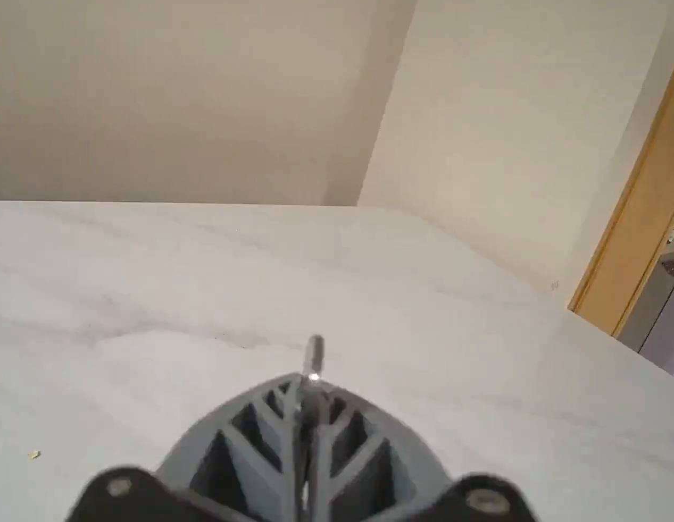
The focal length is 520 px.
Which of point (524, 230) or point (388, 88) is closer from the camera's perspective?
point (524, 230)

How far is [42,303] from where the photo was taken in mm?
498

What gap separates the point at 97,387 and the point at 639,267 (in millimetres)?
1255

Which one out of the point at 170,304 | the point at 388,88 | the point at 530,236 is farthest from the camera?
the point at 388,88

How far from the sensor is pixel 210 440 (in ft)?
0.31

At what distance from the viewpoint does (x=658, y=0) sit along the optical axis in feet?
2.61

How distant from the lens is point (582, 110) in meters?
0.92

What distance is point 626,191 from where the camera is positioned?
1009 millimetres

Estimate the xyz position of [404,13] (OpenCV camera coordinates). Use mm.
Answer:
(165, -578, 1174)

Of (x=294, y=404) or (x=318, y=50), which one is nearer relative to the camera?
(x=294, y=404)

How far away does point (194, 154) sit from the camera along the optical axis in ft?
3.33

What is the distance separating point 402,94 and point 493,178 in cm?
33.0

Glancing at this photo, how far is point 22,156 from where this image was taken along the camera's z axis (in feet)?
2.66

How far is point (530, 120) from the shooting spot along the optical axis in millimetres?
999

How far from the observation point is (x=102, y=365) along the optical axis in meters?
0.45

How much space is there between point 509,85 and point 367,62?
1.095ft

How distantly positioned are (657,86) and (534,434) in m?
0.70

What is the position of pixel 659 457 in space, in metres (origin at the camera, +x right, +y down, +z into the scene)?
(0.362, 0.221, 0.551)

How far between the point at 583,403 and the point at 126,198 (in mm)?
843

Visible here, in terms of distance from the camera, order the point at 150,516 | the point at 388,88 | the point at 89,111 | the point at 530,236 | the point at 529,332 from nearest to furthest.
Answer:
the point at 150,516 → the point at 529,332 → the point at 89,111 → the point at 530,236 → the point at 388,88

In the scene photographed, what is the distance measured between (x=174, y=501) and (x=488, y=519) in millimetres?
46

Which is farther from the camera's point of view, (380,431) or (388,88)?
(388,88)

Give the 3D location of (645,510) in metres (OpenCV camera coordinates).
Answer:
(0.296, 0.239, 0.466)
